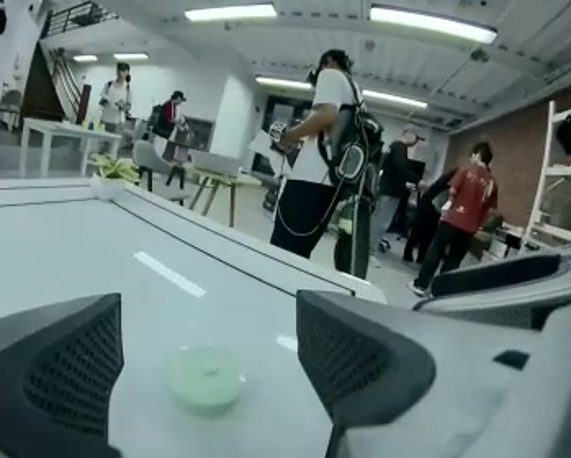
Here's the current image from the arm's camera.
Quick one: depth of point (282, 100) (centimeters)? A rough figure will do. 492 cm from the camera.
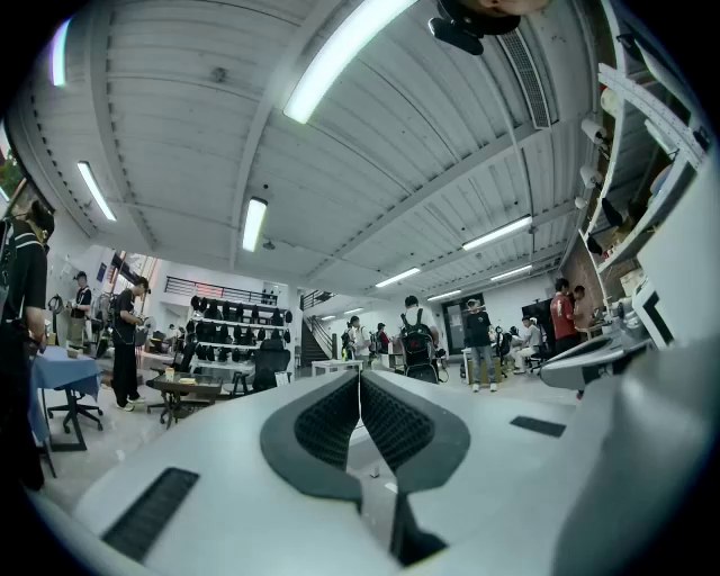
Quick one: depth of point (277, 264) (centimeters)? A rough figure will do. 384 cm from the camera.
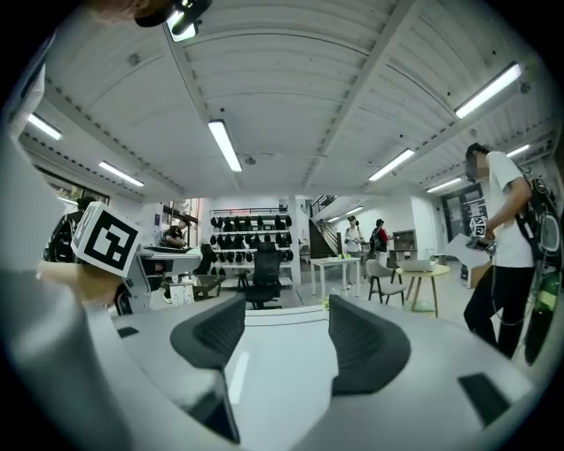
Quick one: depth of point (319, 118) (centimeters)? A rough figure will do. 167 cm from the camera.
